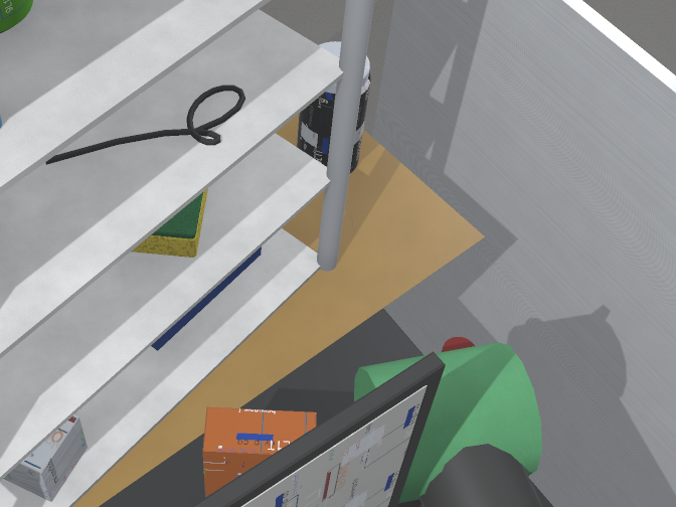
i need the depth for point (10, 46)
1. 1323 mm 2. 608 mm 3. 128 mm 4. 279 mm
2. 608 mm
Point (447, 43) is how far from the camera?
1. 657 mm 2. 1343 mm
2. 1343 mm
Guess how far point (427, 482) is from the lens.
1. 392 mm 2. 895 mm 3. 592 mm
3. 592 mm
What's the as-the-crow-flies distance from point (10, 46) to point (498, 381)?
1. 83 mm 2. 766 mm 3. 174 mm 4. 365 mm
4. 365 mm
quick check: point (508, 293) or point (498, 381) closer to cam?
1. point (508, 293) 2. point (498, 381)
2. point (498, 381)
